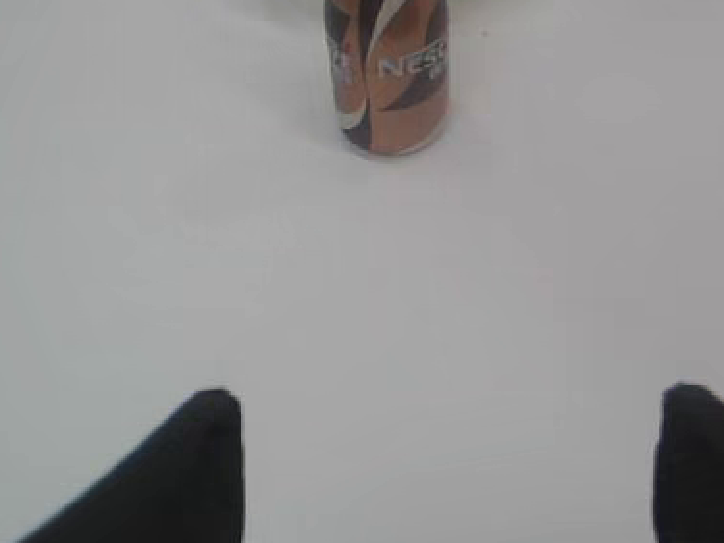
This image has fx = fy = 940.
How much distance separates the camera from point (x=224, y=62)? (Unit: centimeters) around 52.6 centimeters
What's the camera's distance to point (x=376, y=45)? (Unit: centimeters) around 41.7 centimeters
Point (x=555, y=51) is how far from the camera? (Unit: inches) around 20.3 inches
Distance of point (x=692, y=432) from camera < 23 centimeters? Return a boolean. true
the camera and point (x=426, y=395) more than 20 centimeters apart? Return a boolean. true
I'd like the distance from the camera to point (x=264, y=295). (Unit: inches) around 17.1 inches
